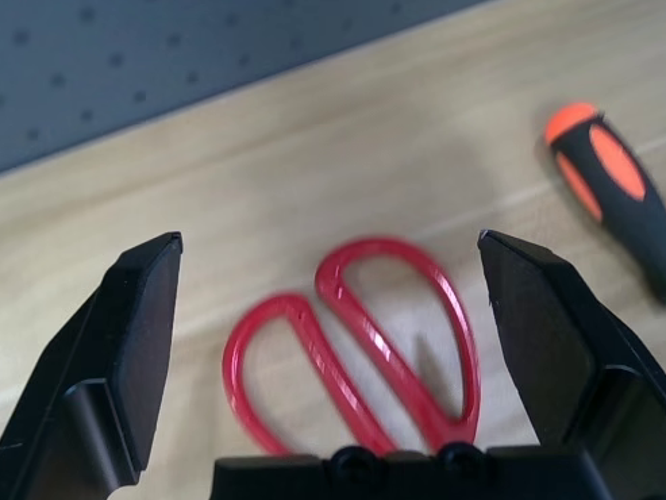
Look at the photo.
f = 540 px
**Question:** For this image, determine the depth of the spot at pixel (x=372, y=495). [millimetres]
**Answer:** The camera is 60 millimetres from the spot at pixel (x=372, y=495).

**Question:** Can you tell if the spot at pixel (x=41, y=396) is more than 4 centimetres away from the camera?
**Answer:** yep

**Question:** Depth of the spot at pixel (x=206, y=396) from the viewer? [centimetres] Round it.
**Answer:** 21 centimetres or so.

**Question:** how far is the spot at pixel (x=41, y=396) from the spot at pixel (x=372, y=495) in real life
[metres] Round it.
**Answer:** ~0.05 metres

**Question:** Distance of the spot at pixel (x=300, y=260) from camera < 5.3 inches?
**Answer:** nope

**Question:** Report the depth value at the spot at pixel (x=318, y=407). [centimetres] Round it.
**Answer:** It's about 21 centimetres away.

